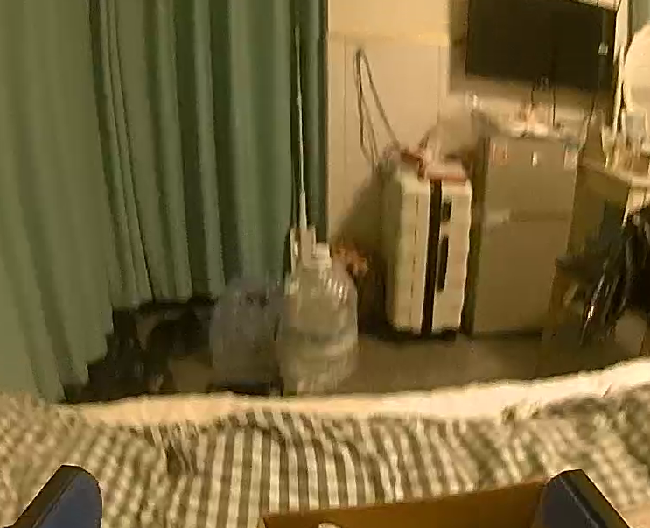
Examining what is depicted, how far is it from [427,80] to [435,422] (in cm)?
183.7

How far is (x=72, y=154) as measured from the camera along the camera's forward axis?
1718mm

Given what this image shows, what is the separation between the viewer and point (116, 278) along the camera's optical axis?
2.20 metres

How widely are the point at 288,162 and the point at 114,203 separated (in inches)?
29.55

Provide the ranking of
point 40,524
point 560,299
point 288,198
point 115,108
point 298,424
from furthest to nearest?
point 288,198, point 115,108, point 560,299, point 298,424, point 40,524

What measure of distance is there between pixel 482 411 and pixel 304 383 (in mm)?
1166

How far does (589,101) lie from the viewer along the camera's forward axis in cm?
218.1

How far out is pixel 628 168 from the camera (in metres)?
2.04

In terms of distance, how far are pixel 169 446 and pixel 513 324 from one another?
71.44 inches

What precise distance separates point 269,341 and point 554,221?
1.18 metres

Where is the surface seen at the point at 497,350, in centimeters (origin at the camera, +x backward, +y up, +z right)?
(-200.2, -32.8, 67.1)

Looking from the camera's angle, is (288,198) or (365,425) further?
(288,198)

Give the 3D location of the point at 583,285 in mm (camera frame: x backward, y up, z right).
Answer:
(-1499, -52, 780)

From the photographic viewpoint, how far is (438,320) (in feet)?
6.64

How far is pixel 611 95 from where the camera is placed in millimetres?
2144

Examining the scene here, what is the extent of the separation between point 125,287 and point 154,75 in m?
0.91

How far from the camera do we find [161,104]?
2.08 m

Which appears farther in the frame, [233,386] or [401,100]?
[401,100]

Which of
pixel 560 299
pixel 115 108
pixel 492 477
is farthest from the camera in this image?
pixel 115 108

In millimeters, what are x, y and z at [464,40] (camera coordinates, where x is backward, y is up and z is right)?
(-2071, 943, 580)

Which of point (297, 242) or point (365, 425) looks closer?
point (365, 425)

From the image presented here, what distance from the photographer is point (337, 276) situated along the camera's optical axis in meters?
1.74

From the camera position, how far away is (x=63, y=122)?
162.7cm
